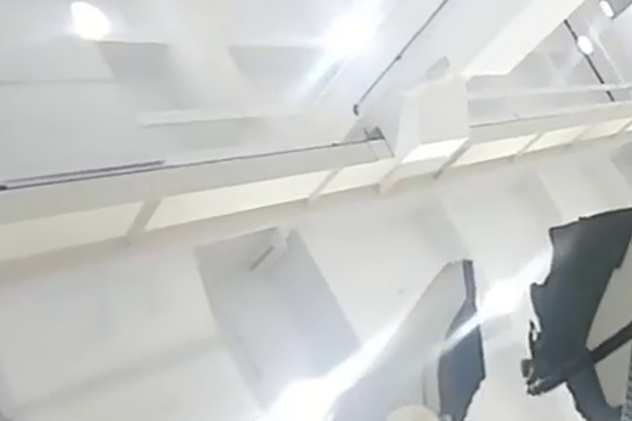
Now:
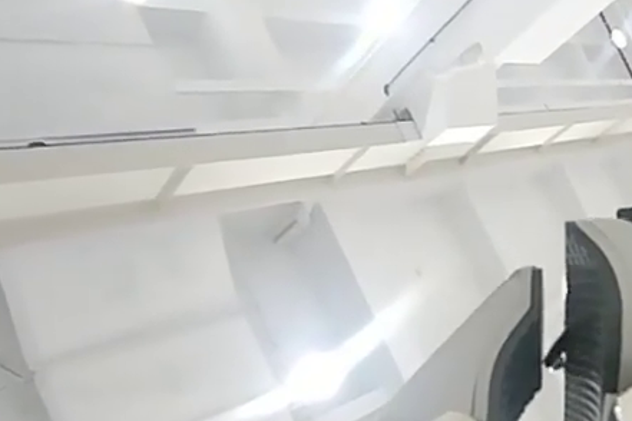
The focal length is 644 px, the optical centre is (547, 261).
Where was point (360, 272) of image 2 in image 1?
[342, 295]
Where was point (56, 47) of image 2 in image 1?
[13, 88]
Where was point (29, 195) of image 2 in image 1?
out of view
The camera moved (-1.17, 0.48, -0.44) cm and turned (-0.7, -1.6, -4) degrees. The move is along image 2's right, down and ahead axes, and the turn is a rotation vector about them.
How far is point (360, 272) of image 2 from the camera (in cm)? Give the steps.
In image 1: (342, 295)
Lens distortion: small
Without the rotation = (342, 295) rotated by (0.7, 1.6, 4) degrees = (360, 273)
Shift in y = 273 - 272 = 1 px, too small to triangulate
Depth: about 544.6 cm
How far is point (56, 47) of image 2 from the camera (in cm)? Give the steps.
In image 1: (13, 88)
Lens distortion: small
Without the rotation = (13, 88) rotated by (0.7, 1.6, 4) degrees = (54, 48)
Shift in x = 54 - 56 = -2 px, too small to triangulate
Depth: about 387.5 cm
